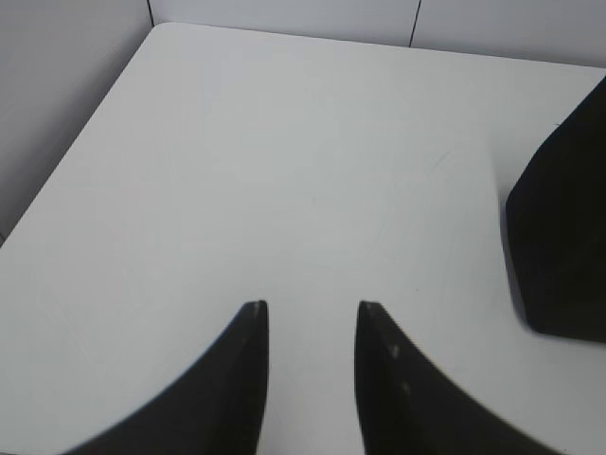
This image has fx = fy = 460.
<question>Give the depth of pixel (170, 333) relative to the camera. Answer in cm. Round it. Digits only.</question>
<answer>38</answer>
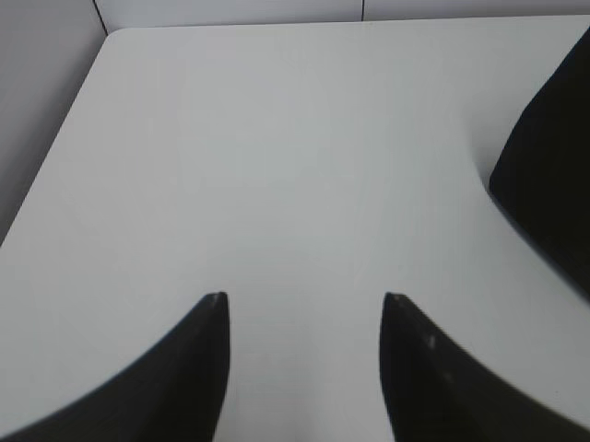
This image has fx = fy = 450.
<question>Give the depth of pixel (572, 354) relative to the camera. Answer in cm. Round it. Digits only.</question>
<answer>36</answer>
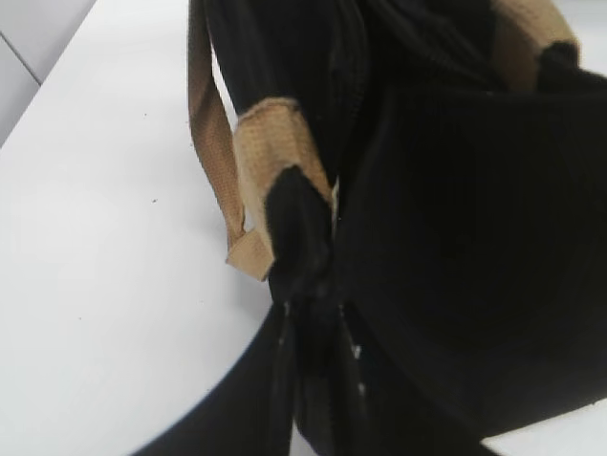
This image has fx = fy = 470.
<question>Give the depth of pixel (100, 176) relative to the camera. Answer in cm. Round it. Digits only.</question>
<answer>40</answer>
